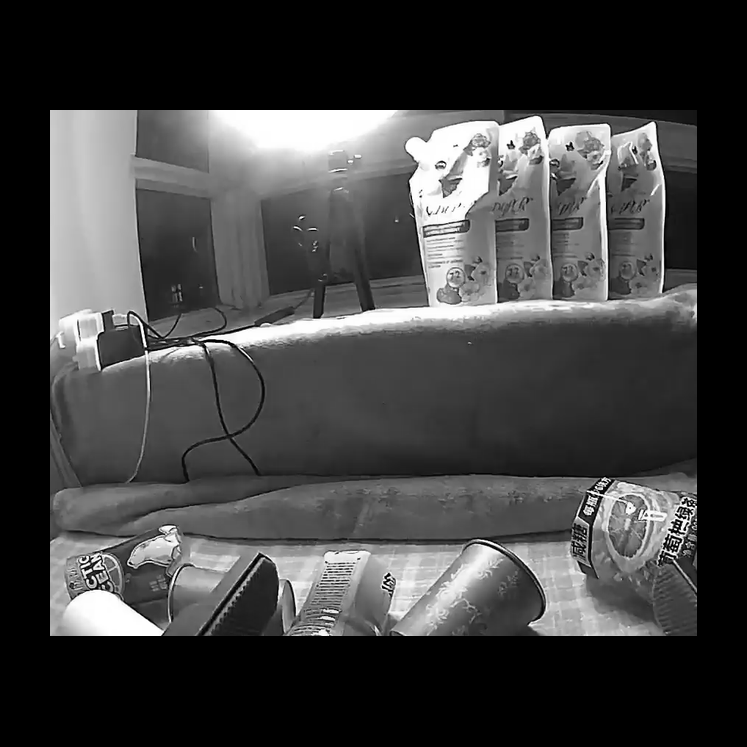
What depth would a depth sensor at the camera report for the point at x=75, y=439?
537 mm.

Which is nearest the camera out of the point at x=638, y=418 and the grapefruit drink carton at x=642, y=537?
The grapefruit drink carton at x=642, y=537.

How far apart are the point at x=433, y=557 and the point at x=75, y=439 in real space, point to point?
516 mm.

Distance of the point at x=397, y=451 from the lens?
434 mm.

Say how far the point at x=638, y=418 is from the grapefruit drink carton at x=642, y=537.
169 mm.

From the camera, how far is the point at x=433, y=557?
369 mm.

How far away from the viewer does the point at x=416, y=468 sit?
434 mm.

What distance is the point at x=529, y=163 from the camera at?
455 mm.

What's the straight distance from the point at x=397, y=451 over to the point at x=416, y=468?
25 mm.

